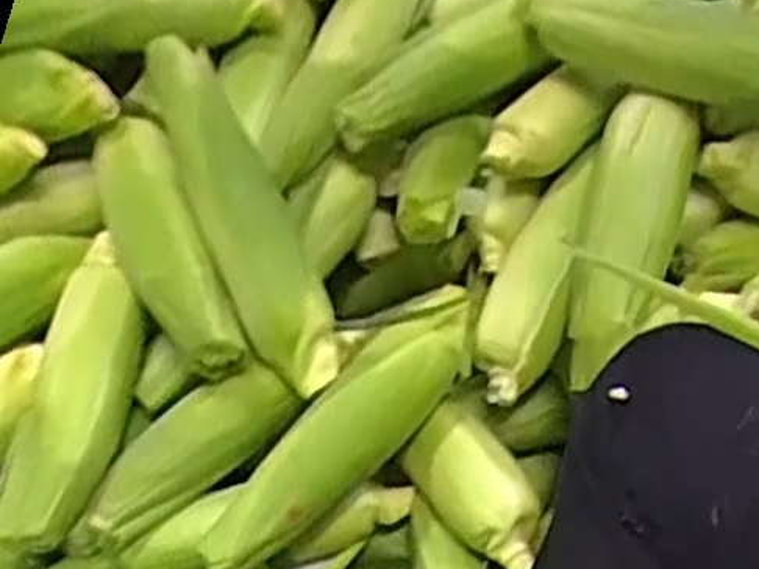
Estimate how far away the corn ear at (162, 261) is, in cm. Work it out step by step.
Edges: (114, 123), (214, 376)
Physical span ≈ 17.0 cm
Span in the image = sqrt((214 - 114)^2 + (376 - 123)^2) = 272 px
Focal length ≈ 1060 px
Depth = focal length * physical span / span in the image = 1060 * 17.0 / 272 = 66.2 cm
